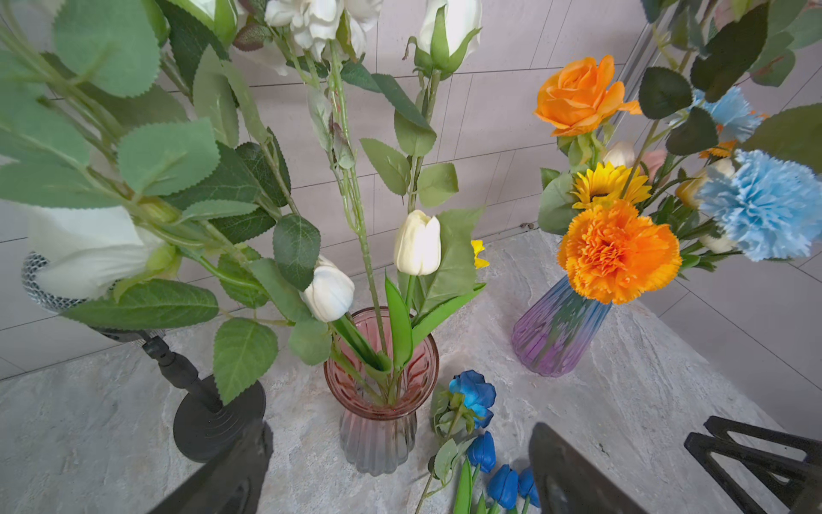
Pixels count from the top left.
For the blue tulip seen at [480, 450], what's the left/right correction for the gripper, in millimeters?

right by 105

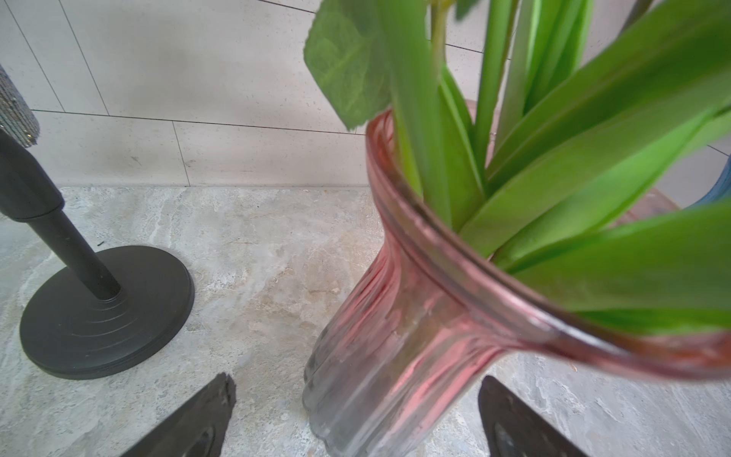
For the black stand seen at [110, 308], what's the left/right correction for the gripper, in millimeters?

left by 202

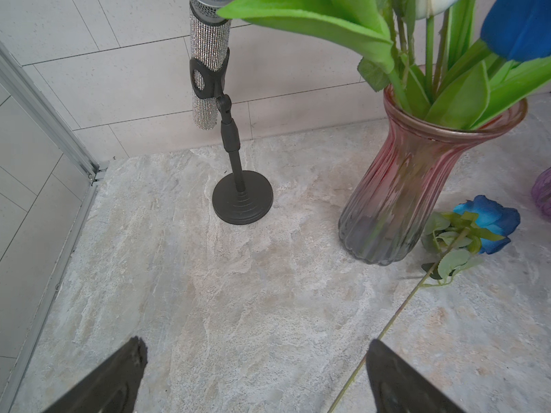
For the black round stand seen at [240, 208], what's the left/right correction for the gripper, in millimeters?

left by 28

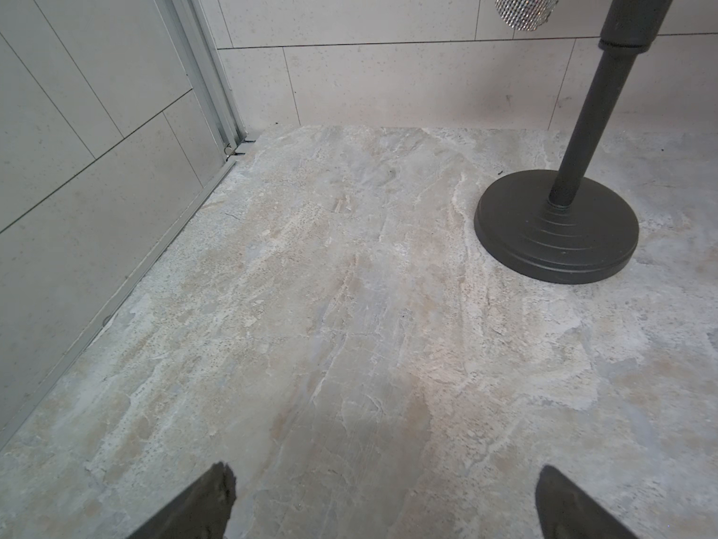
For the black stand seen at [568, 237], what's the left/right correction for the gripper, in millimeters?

right by 128

